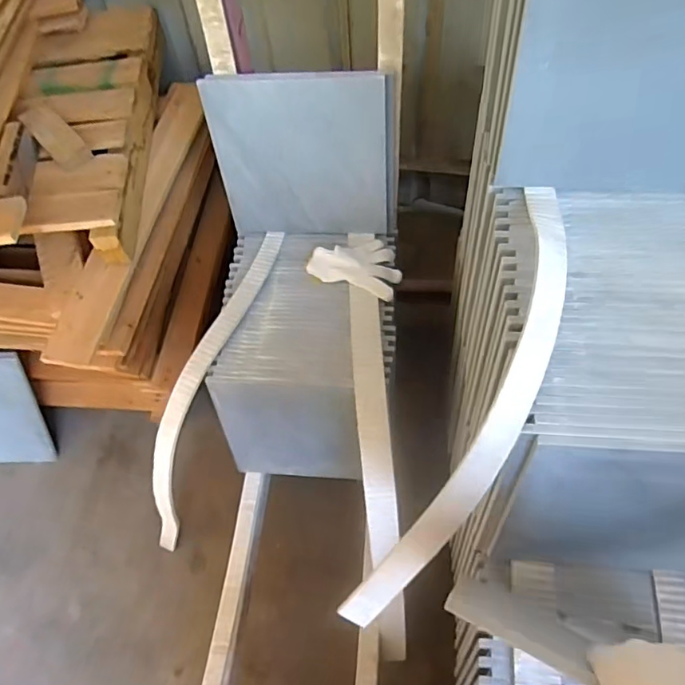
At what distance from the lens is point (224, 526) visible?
4.047 ft

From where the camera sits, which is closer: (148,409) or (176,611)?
(176,611)

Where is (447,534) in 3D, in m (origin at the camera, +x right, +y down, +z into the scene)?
(0.103, 0.189, 0.541)

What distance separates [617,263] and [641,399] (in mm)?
173

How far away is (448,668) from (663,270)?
0.736 m

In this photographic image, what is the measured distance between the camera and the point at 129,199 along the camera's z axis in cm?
101.8

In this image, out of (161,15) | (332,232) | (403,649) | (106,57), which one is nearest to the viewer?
(403,649)

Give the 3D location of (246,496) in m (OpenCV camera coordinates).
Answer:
(-0.196, 0.315, 1.122)

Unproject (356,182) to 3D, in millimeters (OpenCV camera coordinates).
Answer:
(25, -290, 997)

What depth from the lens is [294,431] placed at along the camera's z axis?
1.013 metres

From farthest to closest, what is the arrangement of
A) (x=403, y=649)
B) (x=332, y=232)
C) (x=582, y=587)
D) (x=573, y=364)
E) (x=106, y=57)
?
(x=106, y=57)
(x=332, y=232)
(x=403, y=649)
(x=582, y=587)
(x=573, y=364)

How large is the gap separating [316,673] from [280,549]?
0.248 meters

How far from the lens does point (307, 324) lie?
988mm

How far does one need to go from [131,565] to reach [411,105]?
4.195 feet

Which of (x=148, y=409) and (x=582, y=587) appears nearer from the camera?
(x=582, y=587)

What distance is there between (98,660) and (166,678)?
14.8 centimetres

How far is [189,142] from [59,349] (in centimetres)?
53.7

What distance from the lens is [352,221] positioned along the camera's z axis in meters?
1.063

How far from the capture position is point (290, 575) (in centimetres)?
116.9

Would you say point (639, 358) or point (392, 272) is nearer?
point (639, 358)

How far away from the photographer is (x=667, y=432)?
534 millimetres

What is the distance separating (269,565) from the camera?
45.89 inches

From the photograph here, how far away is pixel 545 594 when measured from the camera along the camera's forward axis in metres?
0.724
